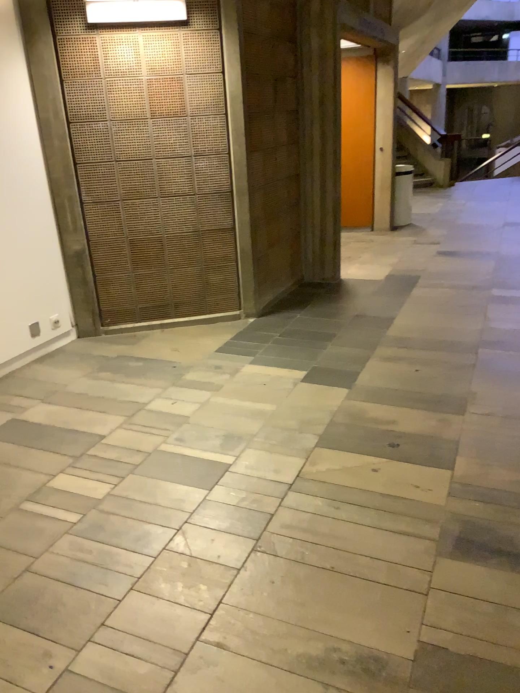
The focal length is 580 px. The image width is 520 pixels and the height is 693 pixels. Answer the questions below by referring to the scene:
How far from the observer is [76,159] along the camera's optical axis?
3.79 metres

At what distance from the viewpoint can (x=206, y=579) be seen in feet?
6.27

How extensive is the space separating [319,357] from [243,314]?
1013 mm

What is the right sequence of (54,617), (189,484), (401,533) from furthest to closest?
(189,484) > (401,533) > (54,617)

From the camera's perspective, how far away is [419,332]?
3930mm

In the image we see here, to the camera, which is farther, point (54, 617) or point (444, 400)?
point (444, 400)

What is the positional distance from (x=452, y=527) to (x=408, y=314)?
2.44 m

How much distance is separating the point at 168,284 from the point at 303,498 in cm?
234

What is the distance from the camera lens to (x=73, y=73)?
361 cm

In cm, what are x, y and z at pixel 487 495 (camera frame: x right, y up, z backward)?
(88, -61, -223)

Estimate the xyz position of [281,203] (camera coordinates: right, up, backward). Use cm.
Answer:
(19, 111, -470)

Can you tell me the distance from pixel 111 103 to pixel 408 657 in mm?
3496

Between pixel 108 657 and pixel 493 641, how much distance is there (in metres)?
1.09

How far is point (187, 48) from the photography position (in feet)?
12.2

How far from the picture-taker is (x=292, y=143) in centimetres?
465

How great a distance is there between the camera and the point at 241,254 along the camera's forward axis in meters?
4.24

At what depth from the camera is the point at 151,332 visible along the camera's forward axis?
4184mm

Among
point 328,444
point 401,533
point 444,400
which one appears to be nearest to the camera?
point 401,533

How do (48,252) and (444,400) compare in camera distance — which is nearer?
(444,400)

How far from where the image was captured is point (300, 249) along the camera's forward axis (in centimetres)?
497

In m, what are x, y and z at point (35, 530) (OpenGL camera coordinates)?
(-0.85, -0.73, -2.19)

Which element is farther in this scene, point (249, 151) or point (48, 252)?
point (249, 151)

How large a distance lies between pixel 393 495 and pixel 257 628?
2.65 ft
